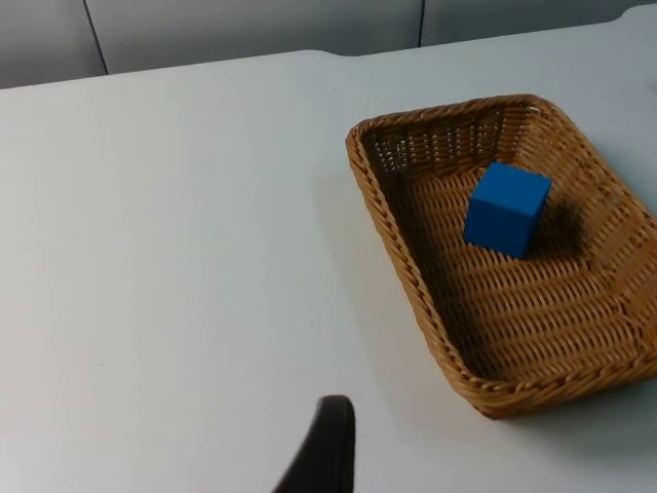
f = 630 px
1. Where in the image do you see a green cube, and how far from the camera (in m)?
I don't see any green cube in this image.
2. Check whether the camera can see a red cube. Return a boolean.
False
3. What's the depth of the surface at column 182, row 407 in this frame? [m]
The depth is 0.454 m.
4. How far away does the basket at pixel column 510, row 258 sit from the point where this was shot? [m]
Estimated at 0.529 m.
